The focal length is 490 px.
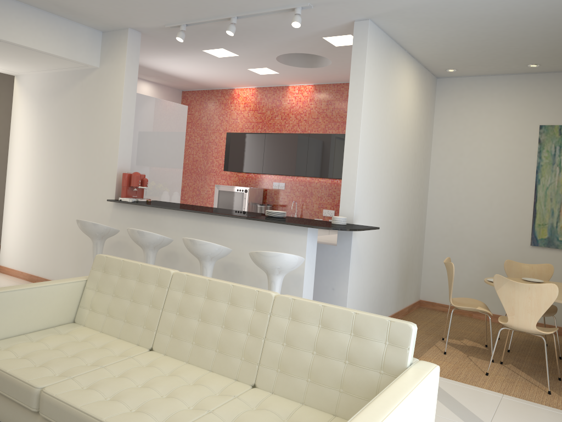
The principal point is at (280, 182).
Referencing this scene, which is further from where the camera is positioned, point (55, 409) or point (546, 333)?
point (546, 333)

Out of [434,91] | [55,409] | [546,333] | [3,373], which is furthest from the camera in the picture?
[434,91]

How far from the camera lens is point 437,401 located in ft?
12.0

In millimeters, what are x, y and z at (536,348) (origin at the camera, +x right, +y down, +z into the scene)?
(2751, 1789, 5232)

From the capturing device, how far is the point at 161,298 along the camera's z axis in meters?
3.10

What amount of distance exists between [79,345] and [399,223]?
3916 mm

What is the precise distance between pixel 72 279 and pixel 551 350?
4.84 metres

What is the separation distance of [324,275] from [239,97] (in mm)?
4661

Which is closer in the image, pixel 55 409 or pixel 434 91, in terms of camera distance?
pixel 55 409

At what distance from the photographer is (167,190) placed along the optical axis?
6503 mm

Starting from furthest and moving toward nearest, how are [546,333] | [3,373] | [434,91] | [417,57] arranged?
[434,91] → [417,57] → [546,333] → [3,373]

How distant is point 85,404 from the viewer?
2.27 m

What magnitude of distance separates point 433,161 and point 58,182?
196 inches

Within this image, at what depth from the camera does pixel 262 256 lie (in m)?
3.77

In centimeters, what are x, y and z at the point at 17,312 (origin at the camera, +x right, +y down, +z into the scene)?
(-167, 83, 309)

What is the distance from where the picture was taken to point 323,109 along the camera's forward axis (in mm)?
7709

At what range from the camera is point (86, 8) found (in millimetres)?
5043

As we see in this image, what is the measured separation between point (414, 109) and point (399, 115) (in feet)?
1.78

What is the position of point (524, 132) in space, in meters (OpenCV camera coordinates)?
(3.09, -0.63, 6.15)

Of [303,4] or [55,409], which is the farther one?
[303,4]

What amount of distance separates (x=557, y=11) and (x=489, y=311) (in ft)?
9.43

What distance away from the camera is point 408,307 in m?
6.28

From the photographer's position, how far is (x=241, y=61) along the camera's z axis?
6734mm
